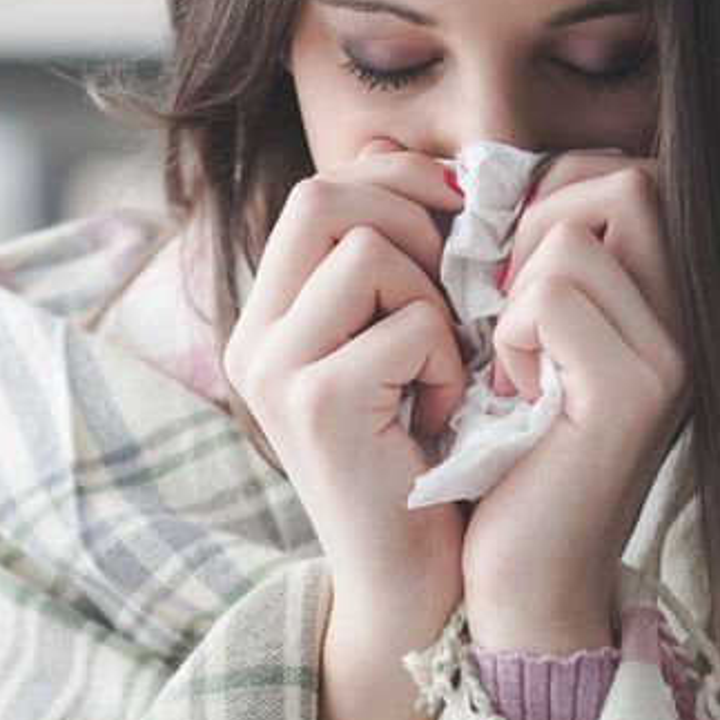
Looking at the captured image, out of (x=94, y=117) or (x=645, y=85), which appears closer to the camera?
(x=645, y=85)

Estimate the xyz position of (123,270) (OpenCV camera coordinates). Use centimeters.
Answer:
(-12, -4, 120)

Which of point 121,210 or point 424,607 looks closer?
point 424,607

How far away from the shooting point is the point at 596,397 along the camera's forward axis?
0.92 meters

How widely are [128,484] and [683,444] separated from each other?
0.84ft

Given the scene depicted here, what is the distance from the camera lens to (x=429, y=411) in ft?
3.23

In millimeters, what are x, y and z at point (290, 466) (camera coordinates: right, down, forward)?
(-28, 43, 964)

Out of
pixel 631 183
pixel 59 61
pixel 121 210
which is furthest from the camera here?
pixel 59 61

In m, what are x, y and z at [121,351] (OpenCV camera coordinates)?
(-0.11, 0.00, 1.12)

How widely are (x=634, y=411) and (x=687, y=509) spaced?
5.7 inches

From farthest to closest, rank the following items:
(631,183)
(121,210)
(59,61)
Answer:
(59,61) → (121,210) → (631,183)

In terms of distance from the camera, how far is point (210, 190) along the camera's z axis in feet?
3.65

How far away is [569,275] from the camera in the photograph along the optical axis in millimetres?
920

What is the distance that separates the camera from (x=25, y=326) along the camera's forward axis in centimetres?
113

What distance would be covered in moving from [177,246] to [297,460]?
25cm

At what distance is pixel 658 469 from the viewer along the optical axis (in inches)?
39.9

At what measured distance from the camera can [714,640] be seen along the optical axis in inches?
39.4

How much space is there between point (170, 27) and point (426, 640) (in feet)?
1.02

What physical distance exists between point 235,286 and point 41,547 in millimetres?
149

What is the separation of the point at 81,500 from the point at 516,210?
256 millimetres

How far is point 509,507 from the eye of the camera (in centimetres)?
94

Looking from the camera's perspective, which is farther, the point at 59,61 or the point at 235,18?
the point at 59,61

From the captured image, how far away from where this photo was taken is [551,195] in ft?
3.09
